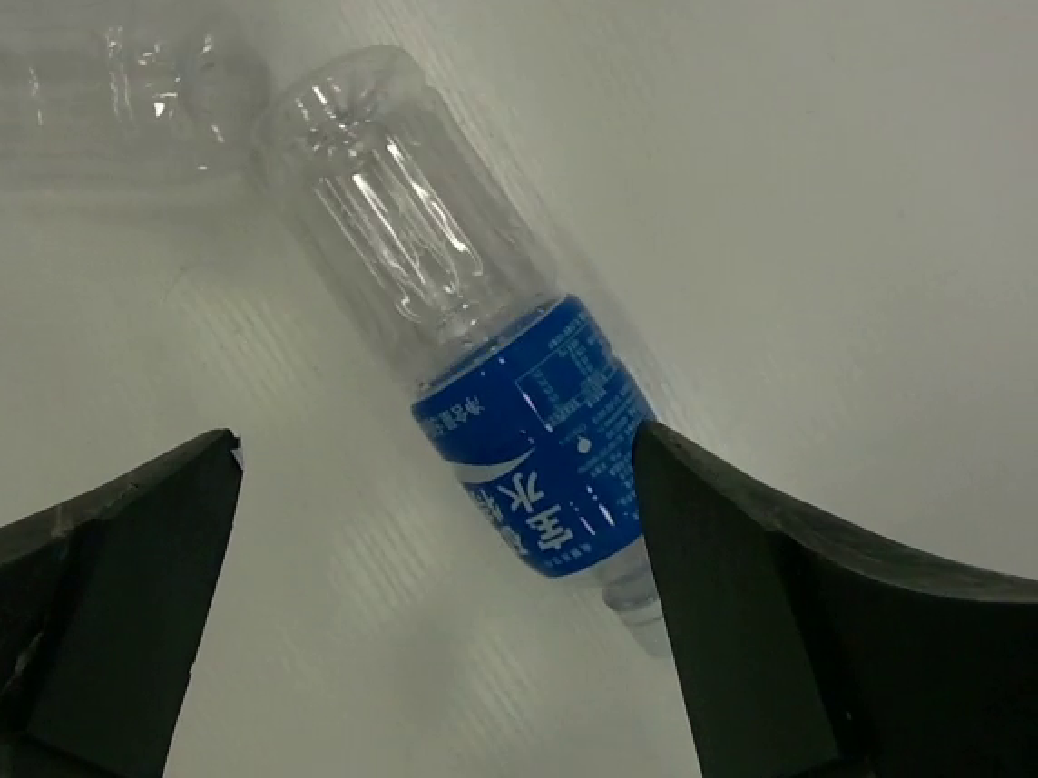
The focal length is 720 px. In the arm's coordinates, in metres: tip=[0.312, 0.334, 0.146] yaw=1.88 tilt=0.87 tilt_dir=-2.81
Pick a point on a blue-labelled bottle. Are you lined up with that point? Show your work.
Blue-labelled bottle: pixel (527, 401)
Spot straight below the gripper: (451, 413)
Offset right in the picture ≈ 0.022 m
Offset up in the picture ≈ 0.003 m
Picture right, in the arm's axes = (cos(yaw), sin(yaw)) = (cos(1.88), sin(1.88)) = (-0.304, 0.953)
Picture up, in the arm's axes = (-sin(yaw), cos(yaw)) = (-0.953, -0.304)
Move = offset right · picture right + offset up · picture up = 0.022 · (-0.304, 0.953) + 0.003 · (-0.953, -0.304) = (-0.010, 0.020) m
Goal = tip + move = (0.312, 0.334) + (-0.010, 0.020) = (0.302, 0.354) m
Length of the move = √((-0.010)² + 0.020²) = 0.022 m
Lined up (within 0.02 m)? 0.022 ≥ 0.02, so no
